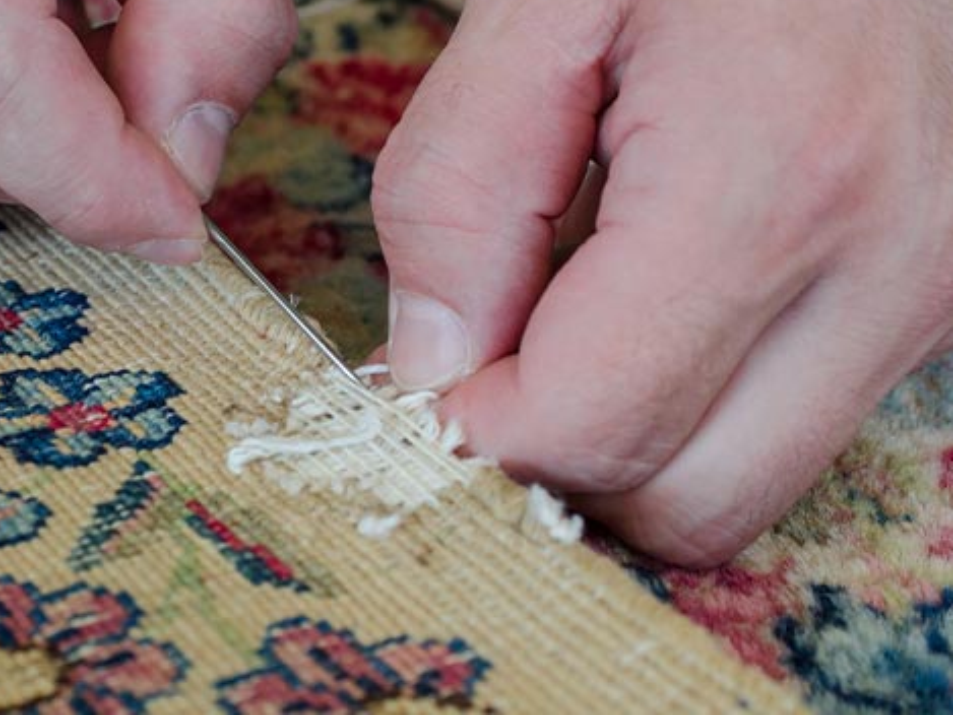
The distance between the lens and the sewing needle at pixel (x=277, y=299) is 354 millimetres.
